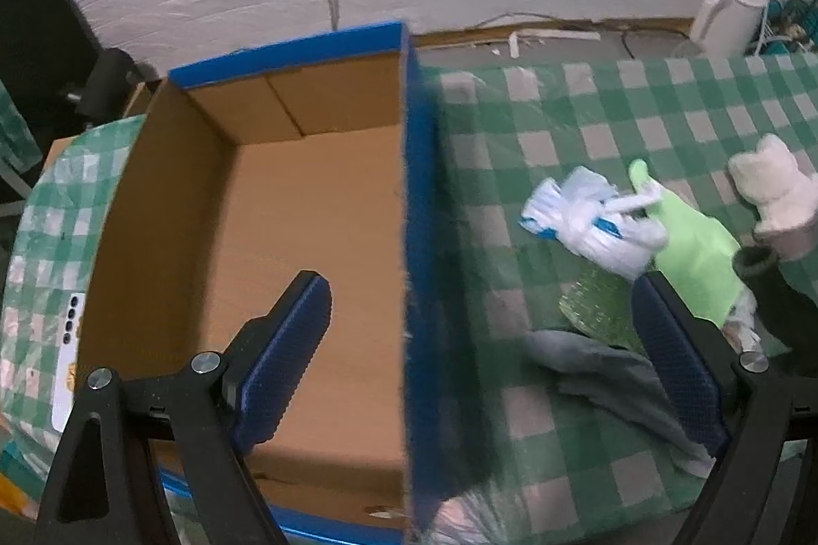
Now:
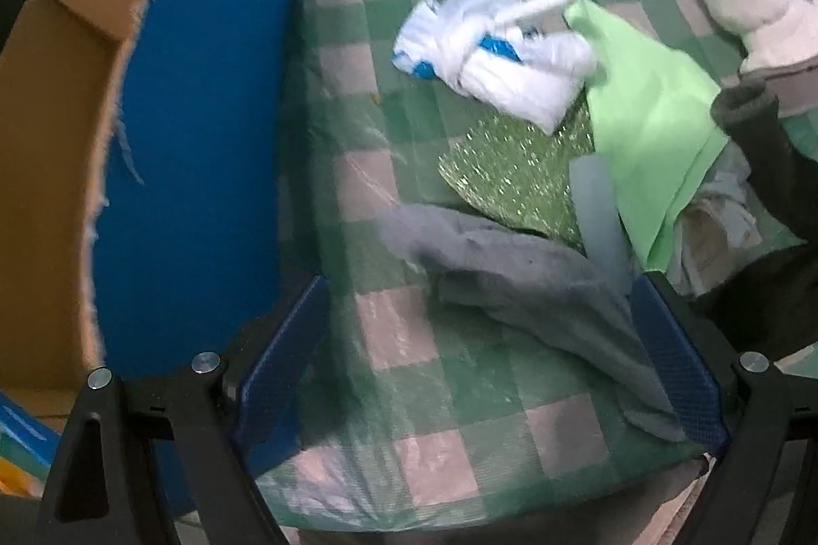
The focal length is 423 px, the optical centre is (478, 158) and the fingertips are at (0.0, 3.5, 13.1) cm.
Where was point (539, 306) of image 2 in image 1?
[622, 394]
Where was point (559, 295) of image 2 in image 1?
[637, 386]
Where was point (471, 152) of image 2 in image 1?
[580, 294]
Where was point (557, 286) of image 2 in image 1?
[637, 381]
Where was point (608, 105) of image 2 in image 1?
[665, 261]
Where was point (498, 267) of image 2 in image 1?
[598, 369]
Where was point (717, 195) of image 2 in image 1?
[736, 323]
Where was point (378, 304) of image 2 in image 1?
[516, 395]
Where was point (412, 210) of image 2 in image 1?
[543, 333]
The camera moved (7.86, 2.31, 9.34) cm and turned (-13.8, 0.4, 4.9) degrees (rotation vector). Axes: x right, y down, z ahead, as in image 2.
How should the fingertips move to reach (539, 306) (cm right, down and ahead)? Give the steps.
In image 1: (622, 394)
Lens distortion: too large to triangulate
Depth by eye: about 17.4 cm
Right of the camera: about 2.7 cm
Down from the camera: about 6.4 cm
Offset = (right, down, depth) - fingertips = (2.7, 6.4, 17.4) - (0.0, 3.5, 13.1) = (2.7, 2.9, 4.3) cm
Between the fingers? no
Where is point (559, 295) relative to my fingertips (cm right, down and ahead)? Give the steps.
In image 1: (637, 386)
Lens distortion: too large to triangulate
Depth by eye: about 16.8 cm
Right of the camera: about 3.4 cm
Down from the camera: about 5.7 cm
Offset = (right, down, depth) - fingertips = (3.4, 5.7, 16.8) - (0.0, 3.5, 13.1) = (3.4, 2.2, 3.7) cm
Between the fingers? no
